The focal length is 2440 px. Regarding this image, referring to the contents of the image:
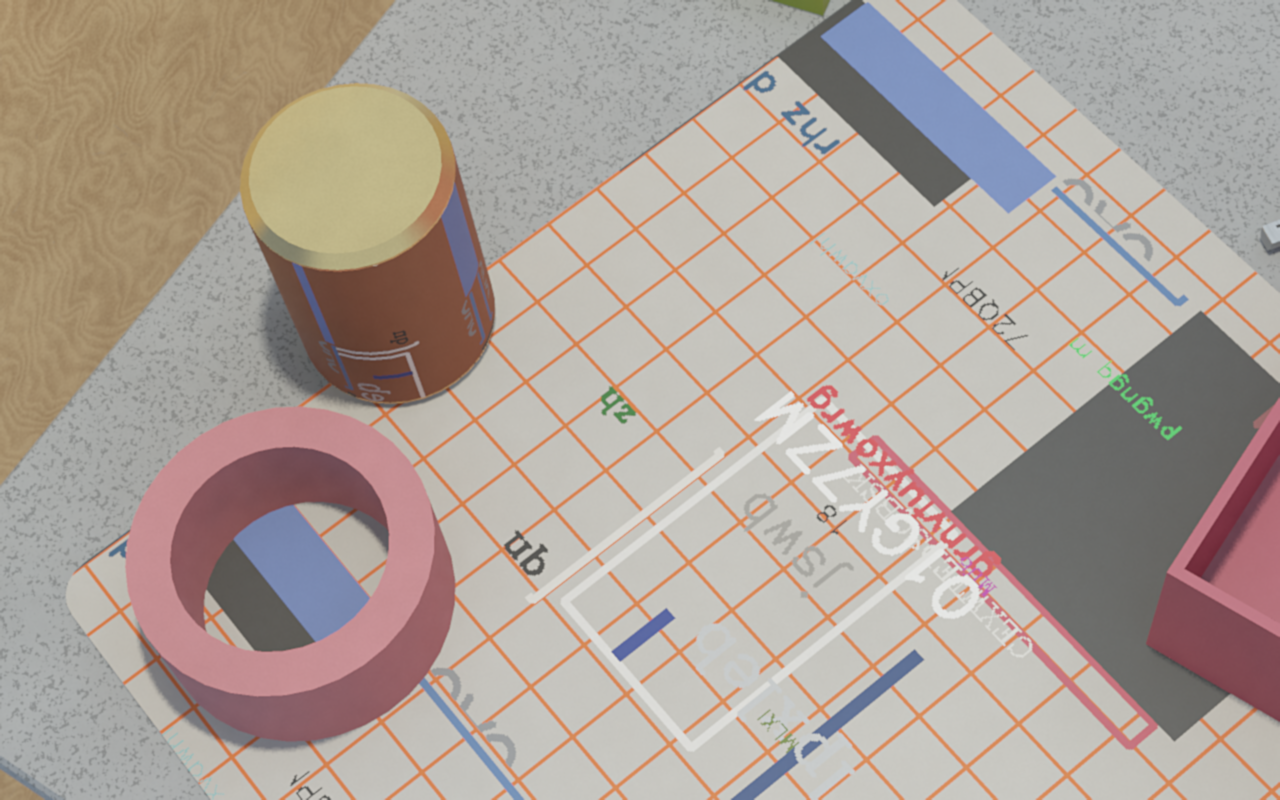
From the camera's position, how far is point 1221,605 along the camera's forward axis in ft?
2.560

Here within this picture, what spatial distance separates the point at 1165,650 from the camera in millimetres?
838

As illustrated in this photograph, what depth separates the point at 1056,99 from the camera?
37.16 inches

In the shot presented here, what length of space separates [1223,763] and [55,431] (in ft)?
1.448

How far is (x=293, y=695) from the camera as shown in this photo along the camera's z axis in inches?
31.98

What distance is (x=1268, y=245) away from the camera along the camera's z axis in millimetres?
903

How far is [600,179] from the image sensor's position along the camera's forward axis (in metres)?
0.947

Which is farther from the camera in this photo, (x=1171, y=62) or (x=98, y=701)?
(x=1171, y=62)

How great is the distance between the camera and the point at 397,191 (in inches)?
32.31

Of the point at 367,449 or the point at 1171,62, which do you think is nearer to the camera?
the point at 367,449

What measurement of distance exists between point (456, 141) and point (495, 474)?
146mm

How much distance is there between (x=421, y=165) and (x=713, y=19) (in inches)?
7.75

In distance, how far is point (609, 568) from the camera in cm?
87.3

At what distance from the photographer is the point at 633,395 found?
35.54 inches

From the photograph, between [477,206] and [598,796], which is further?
[477,206]

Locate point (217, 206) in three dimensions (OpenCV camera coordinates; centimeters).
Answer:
(-23.0, -10.5, 132.6)

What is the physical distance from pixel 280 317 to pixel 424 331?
9.1 centimetres

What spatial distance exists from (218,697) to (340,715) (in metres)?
0.043

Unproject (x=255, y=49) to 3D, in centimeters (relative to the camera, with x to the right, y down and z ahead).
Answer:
(-20.2, -18.4, 128.2)

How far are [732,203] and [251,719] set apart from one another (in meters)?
0.269

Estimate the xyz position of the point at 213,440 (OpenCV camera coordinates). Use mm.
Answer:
(-149, 14, 855)
